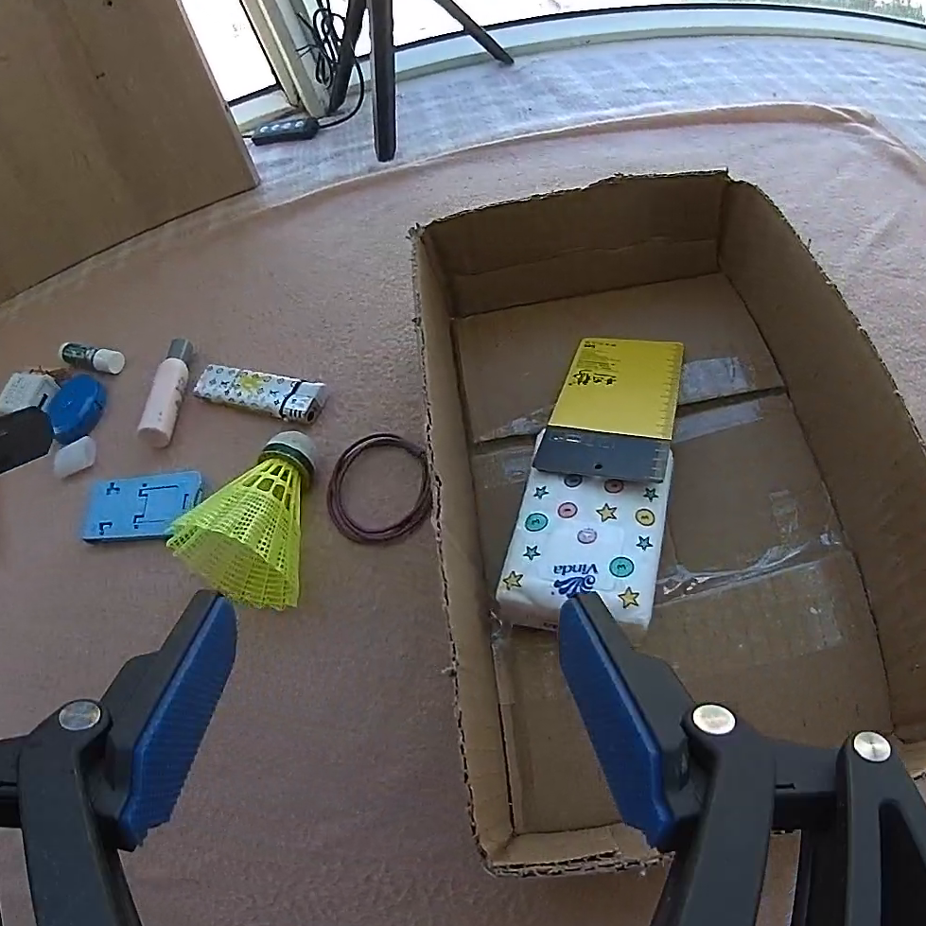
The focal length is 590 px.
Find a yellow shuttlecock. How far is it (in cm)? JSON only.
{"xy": [241, 536], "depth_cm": 21.4}
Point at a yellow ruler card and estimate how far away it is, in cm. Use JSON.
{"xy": [620, 383], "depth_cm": 23.4}
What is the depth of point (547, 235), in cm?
26.1
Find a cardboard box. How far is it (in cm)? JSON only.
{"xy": [814, 587], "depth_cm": 18.0}
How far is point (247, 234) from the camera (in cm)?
41.0
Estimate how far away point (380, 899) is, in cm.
17.3
